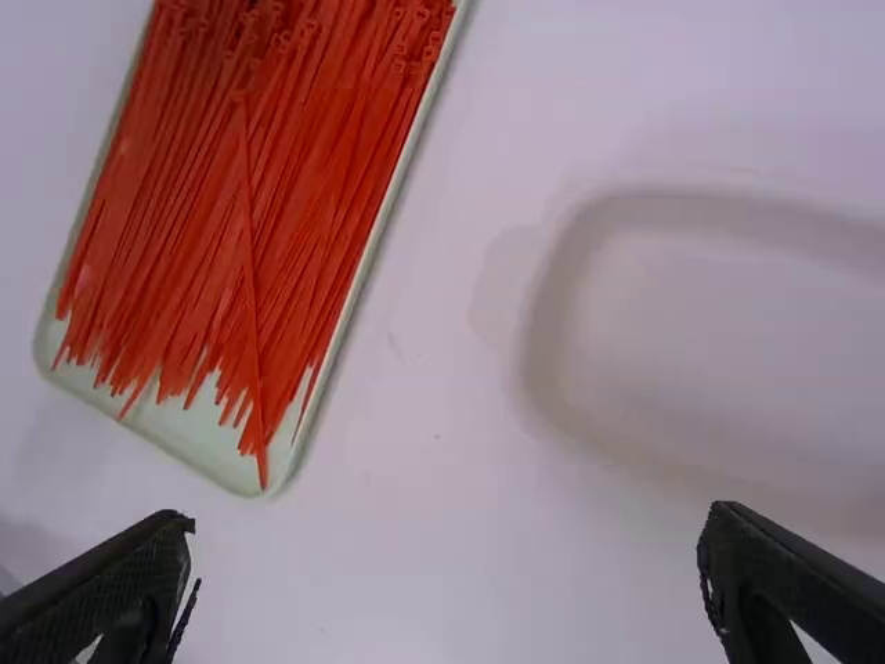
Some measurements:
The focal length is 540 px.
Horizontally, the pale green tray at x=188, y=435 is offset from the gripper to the left.
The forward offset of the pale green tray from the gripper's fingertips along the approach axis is 23 centimeters.
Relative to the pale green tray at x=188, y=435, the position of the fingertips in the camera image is lower.
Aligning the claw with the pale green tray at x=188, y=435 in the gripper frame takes 18 centimeters to the left and 15 centimeters down.
